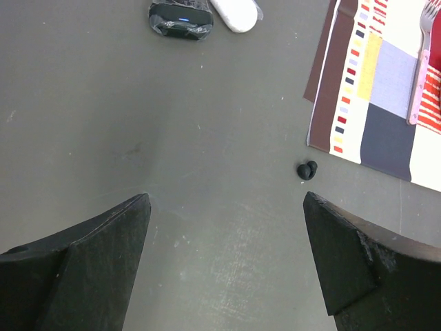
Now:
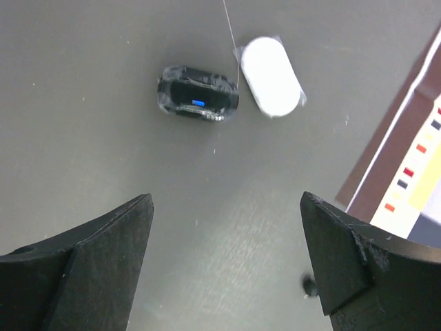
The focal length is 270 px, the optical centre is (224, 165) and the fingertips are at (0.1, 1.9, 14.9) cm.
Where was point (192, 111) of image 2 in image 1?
[180, 27]
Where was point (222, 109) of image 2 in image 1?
[202, 25]
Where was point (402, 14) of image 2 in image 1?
out of view
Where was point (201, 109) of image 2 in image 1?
[187, 25]
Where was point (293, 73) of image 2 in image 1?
out of view
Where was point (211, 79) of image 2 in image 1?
[190, 2]
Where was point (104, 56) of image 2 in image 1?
out of view
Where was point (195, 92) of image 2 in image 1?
[180, 12]
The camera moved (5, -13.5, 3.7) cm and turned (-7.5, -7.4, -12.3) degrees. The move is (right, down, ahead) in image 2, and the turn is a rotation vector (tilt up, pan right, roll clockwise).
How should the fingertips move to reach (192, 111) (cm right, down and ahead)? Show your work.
Match in image 1: (180, 27)
Lens distortion: small
Without the rotation = (180, 27) rotated by (7.5, 7.4, 12.3) degrees = (249, -23)
Disparity in y = -23 - 111 = -134 px
Pixels from centre = -23 - 165 = -188 px
Depth = (focal length × move down - pixels from centre × move ahead) / disparity = (270 × (-13.5) - (-188) × 3.7) / (-134) = (-3645 - (-695.6)) / (-134) = -2949.4 / (-134) = 22.0 cm
Right of the camera = (x - centre x) × depth / focal length = (192 - 224) × 22.0 / 270 = -2.6 cm
Down from the camera = (y - centre y) × depth / focal length = (111 - 165) × 22.0 / 270 = -4.4 cm
From the fingertips = (right, down, depth) - fingertips = (-2.6, -4.4, 22.0) - (0.1, 1.9, 14.9) = (-2.7, -6.3, 7.1) cm
Between the fingers? no
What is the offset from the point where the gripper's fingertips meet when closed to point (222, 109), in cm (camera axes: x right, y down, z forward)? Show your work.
Match in image 1: (202, 25)
Lens distortion: small
Without the rotation = (202, 25) rotated by (7.5, 7.4, 12.3) degrees = (273, -22)
Disparity in y = -22 - 109 = -131 px
Pixels from centre = -22 - 165 = -187 px
Depth = (focal length × move down - pixels from centre × move ahead) / disparity = (270 × (-13.5) - (-187) × 3.7) / (-131) = (-3645 - (-691.9)) / (-131) = -2953.1 / (-131) = 22.5 cm
Right of the camera = (x - centre x) × depth / focal length = (222 - 224) × 22.5 / 270 = -0.2 cm
Down from the camera = (y - centre y) × depth / focal length = (109 - 165) × 22.5 / 270 = -4.7 cm
From the fingertips = (right, down, depth) - fingertips = (-0.2, -4.7, 22.5) - (0.1, 1.9, 14.9) = (-0.3, -6.6, 7.6) cm
Between the fingers? no
